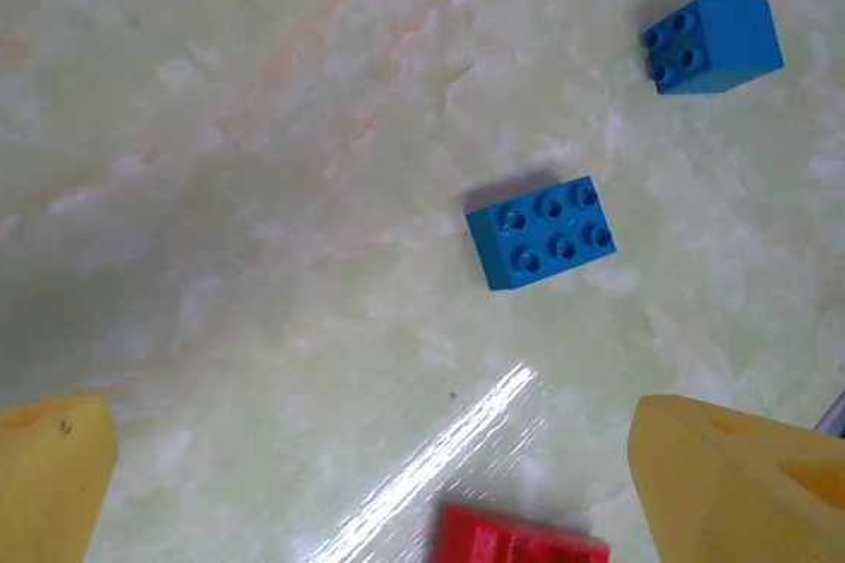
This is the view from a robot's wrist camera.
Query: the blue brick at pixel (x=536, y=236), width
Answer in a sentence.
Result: Measured across, the blue brick at pixel (x=536, y=236) comes to 3.1 centimetres.
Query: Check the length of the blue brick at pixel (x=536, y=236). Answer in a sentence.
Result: The longest side of the blue brick at pixel (x=536, y=236) is approximately 5.0 centimetres.
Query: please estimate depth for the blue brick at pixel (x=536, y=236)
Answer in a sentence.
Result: Relative to the camera, the blue brick at pixel (x=536, y=236) sits at a depth of 22.0 centimetres.
